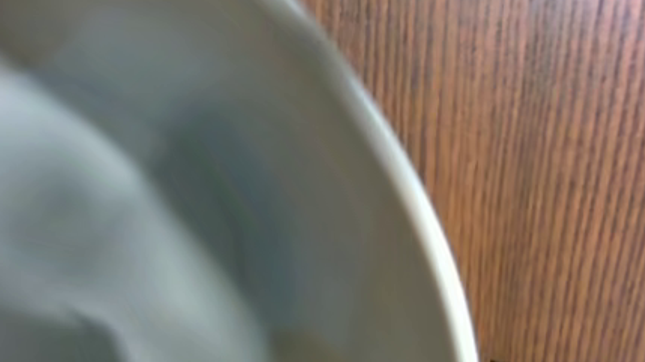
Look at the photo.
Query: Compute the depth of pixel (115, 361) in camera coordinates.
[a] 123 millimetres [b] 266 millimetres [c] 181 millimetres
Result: a
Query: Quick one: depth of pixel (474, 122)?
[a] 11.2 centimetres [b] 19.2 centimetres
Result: a
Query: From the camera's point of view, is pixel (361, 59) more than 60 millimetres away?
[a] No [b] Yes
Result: b
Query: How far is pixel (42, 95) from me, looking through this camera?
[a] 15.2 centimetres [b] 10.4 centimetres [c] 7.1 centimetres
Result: b
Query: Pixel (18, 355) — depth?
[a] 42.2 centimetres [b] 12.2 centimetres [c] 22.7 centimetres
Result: b
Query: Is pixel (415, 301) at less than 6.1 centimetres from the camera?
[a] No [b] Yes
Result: a
